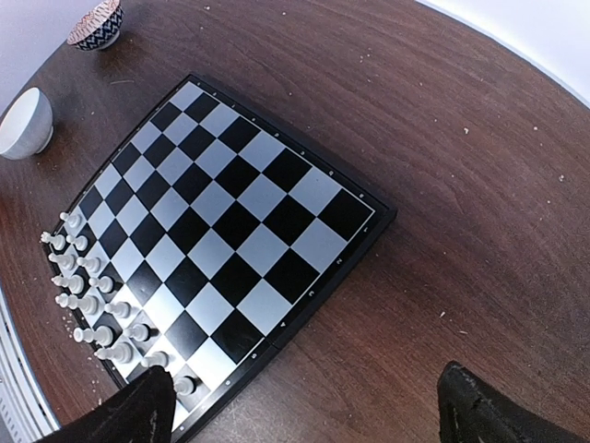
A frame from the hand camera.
> How far across, left or right, is the white pawn at column 56, row 240 from the jaws? Measure in centimetres.
27.5 left
> if the hand moves 40 cm straight ahead, does it still fall short of the black-and-grey chequered board at column 224, row 230
Write 1 for yes and 0 for no.
0
> How much farther forward along the gripper's axis is the white pawn at column 56, row 240 than the fingertips? Measure in centimetres. Leave out the unit.
18.1
> Figure out whether the black-and-grey chequered board at column 224, row 230 lies left or right of the hand.
left
